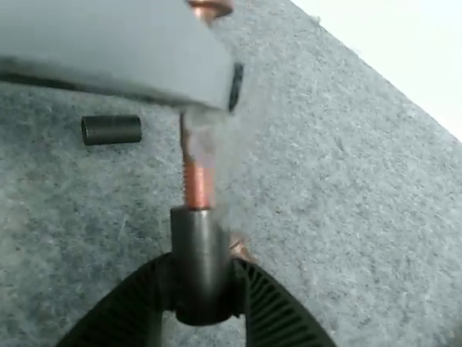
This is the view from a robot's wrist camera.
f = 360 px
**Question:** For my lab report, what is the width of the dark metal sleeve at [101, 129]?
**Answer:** I'd say 1.6 centimetres.

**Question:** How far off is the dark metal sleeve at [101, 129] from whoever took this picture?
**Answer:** The camera is 21.3 centimetres from the dark metal sleeve at [101, 129].

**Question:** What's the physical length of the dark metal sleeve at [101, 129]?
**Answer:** Roughly 3.4 centimetres.

